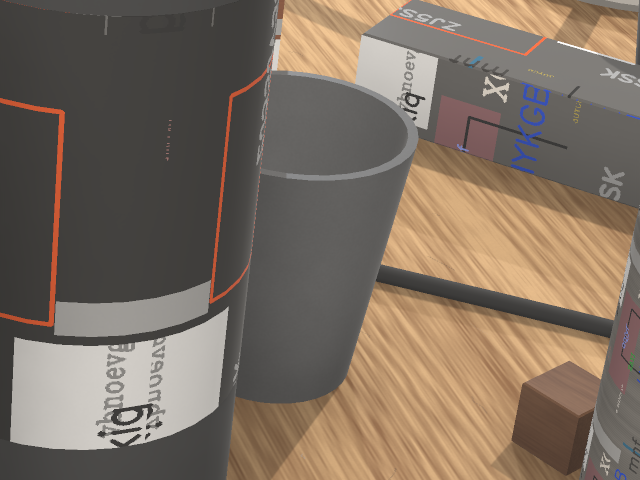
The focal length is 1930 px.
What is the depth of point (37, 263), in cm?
44.5
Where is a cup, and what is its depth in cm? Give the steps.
Pixel: (318, 231)
Endpoints: (312, 399), (347, 81)
Size in pixels = √((347 − 312)² + (399 − 81)²) = 320 px
True size ≈ 9.6 cm
Depth = focal length × true size ÷ size in pixels = 1930 × 9.6 ÷ 320 = 57.9 cm
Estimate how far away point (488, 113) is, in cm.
71.7
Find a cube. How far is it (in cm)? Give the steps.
Pixel: (557, 416)
Endpoints: (543, 461), (565, 362)
Size in pixels = √((565 − 543)² + (461 − 362)²) = 101 px
True size ≈ 3.0 cm
Depth = focal length × true size ÷ size in pixels = 1930 × 3.0 ÷ 101 = 57.3 cm
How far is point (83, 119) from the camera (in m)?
0.427
